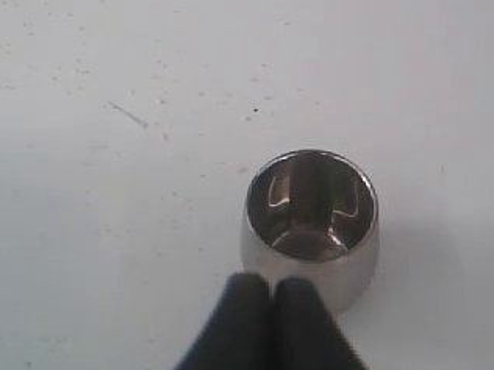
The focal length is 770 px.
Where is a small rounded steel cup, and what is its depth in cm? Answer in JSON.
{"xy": [308, 225], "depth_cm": 44.2}
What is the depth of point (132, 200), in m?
0.48
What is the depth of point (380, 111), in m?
0.52
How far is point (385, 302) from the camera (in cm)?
43.1
